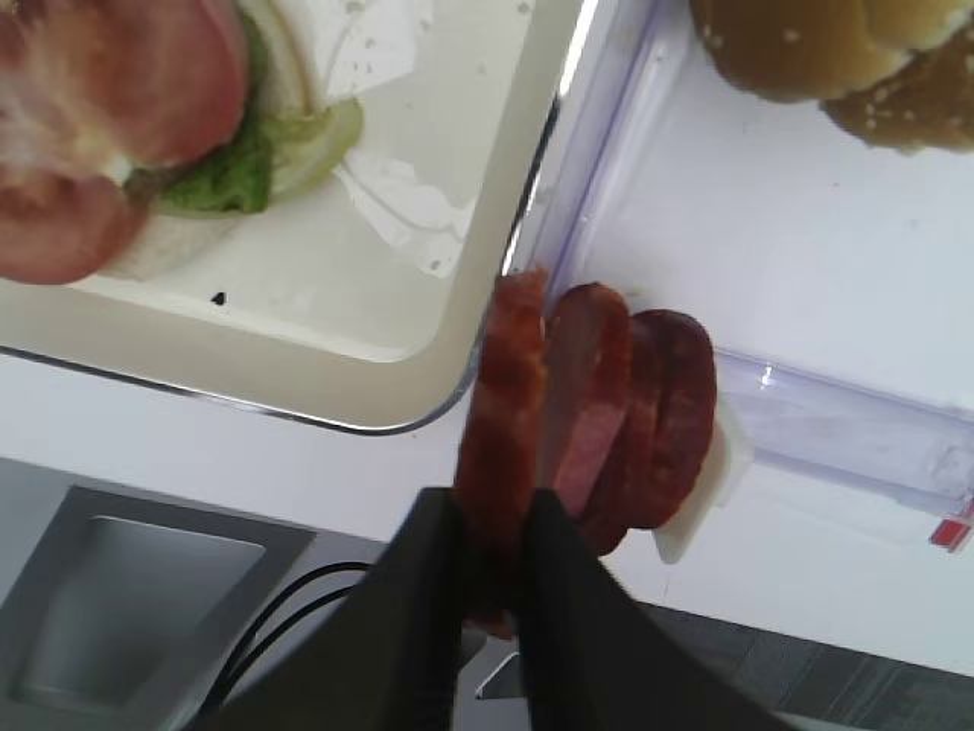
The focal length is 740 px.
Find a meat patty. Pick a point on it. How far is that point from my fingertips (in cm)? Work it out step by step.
Where the fingertips would meet: pixel (489, 548), depth ≈ 11.9 cm
Meat patty: pixel (589, 341), depth ≈ 17.6 cm
Ahead = object depth - fingertip depth = 17.6 - 11.9 = 5.7 cm
Right of the fingertips ≈ 2.4 cm
Down from the fingertips ≈ -3.3 cm
Distance = sqrt(ahead^2 + right^2 + down^2) = sqrt(5.7^2 + 2.4^2 + (-3.3)^2) = 7.0 cm
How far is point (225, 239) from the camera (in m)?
0.211
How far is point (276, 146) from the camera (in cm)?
18.2
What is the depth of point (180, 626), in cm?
43.0
